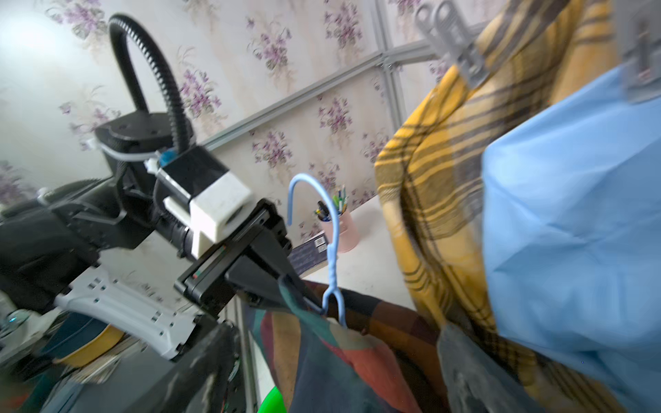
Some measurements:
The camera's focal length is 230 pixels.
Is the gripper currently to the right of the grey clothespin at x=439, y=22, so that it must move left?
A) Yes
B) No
B

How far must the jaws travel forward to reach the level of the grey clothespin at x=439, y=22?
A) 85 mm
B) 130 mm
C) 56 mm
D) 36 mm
A

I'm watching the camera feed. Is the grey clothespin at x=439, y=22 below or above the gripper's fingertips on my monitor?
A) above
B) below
A

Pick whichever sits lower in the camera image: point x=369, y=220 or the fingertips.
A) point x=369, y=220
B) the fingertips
B

